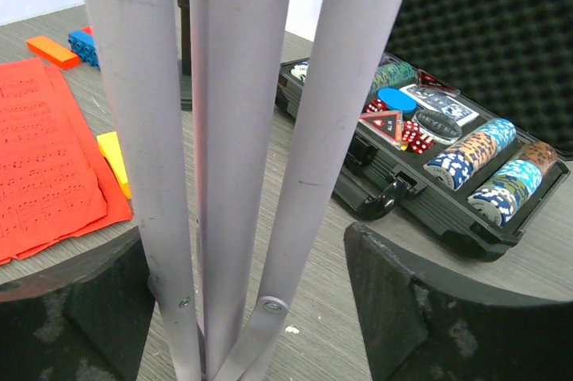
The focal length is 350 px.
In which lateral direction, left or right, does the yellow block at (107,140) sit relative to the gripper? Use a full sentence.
Measured against the claw, the yellow block at (107,140) lies left.
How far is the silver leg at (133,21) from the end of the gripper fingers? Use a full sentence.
The straight-line distance between the gripper tips and the silver leg at (133,21) is 10.4 centimetres.
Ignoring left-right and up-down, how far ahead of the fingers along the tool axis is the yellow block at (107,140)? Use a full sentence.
Along where the gripper points, the separation between its tips and the yellow block at (107,140) is 18.2 centimetres.
